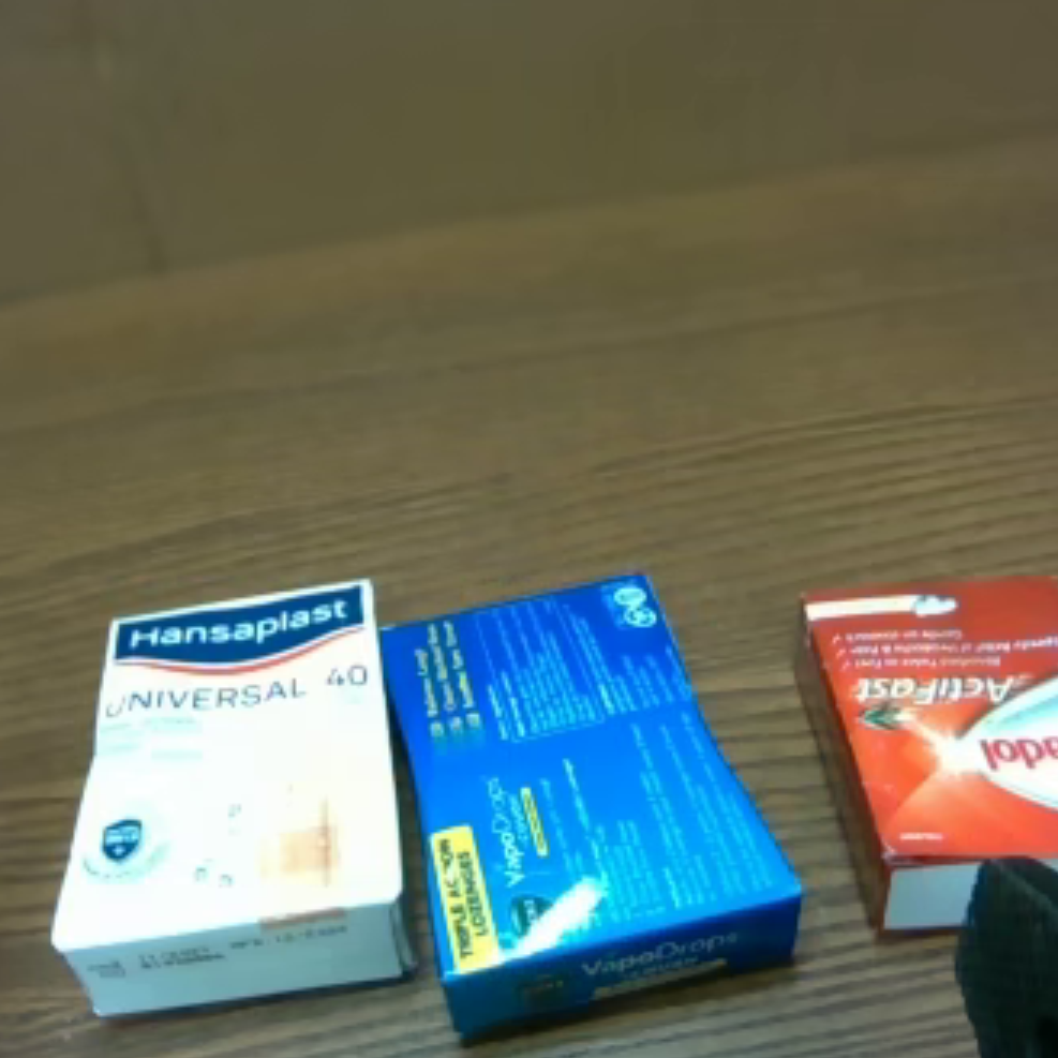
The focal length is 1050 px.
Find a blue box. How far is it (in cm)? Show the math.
Position in the image: (606, 869)
Opposite edges: (426, 832), (724, 762)
Span in pixels = √((724 − 426)² + (832 − 762)²) = 306 px
Physical span ≈ 7.3 cm
Depth = focal length × physical span ÷ span in pixels = 1050 × 7.3 ÷ 306 = 25.0 cm
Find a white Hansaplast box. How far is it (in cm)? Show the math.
Position in the image: (236, 863)
Opposite edges: (79, 818), (389, 779)
Span in pixels = √((389 − 79)² + (818 − 779)²) = 312 px
Physical span ≈ 7.7 cm
Depth = focal length × physical span ÷ span in pixels = 1050 × 7.7 ÷ 312 = 25.9 cm
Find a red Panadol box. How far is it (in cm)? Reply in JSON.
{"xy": [992, 747], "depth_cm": 24.8}
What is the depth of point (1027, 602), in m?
0.283
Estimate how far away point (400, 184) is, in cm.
58.0
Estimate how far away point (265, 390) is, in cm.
48.1
